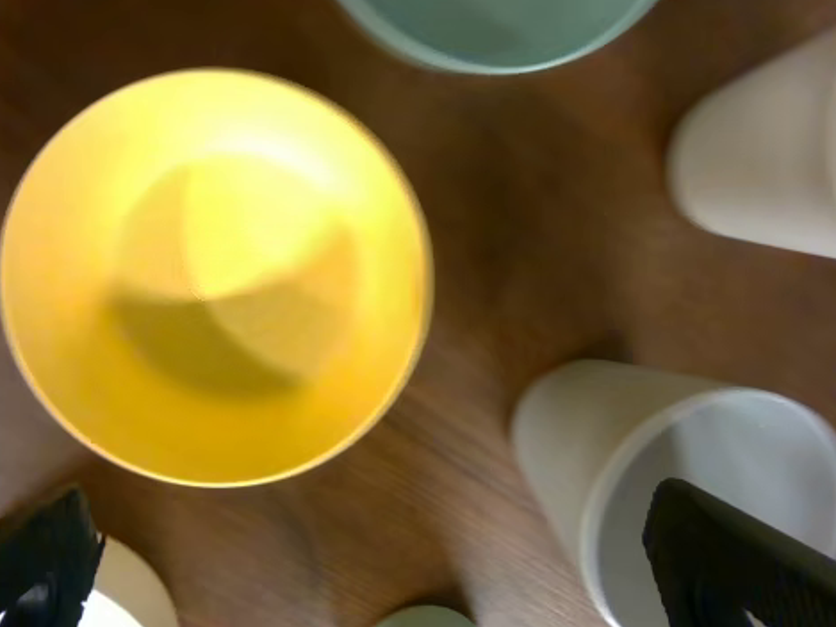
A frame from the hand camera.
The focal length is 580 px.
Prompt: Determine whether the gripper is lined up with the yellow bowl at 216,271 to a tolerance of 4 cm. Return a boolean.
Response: false

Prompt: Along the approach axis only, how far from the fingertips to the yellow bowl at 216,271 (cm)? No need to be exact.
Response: 12

